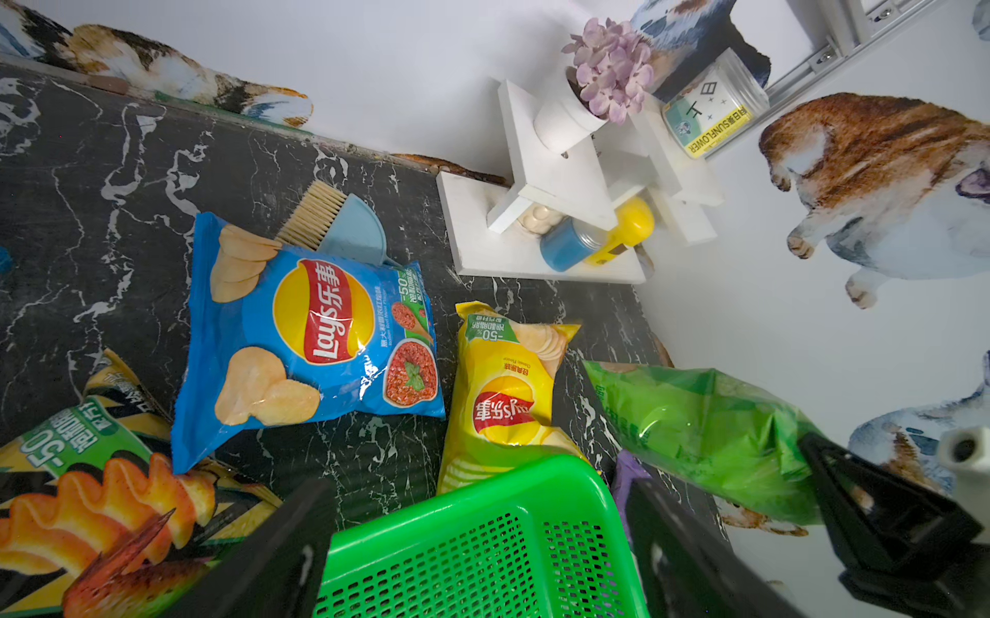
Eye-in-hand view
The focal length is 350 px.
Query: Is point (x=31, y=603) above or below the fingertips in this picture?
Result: In the picture, point (x=31, y=603) is below the fingertips.
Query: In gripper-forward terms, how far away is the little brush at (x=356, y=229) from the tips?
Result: Estimated 0.329m.
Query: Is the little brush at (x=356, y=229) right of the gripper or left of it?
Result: Left, as far as I can tell.
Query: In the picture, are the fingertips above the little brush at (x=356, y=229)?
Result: No.
